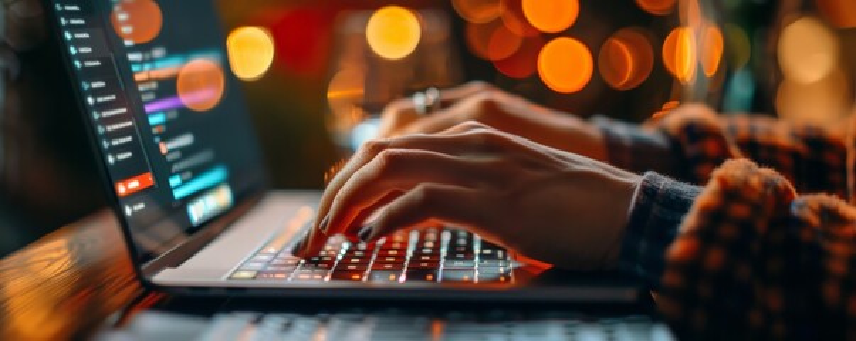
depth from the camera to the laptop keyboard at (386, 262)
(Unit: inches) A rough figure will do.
25
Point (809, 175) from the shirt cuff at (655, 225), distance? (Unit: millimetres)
279
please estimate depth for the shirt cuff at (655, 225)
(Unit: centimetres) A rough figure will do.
59
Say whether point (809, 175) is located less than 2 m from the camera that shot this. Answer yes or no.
yes
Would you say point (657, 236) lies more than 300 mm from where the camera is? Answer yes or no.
yes
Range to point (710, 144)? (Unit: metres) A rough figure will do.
0.81
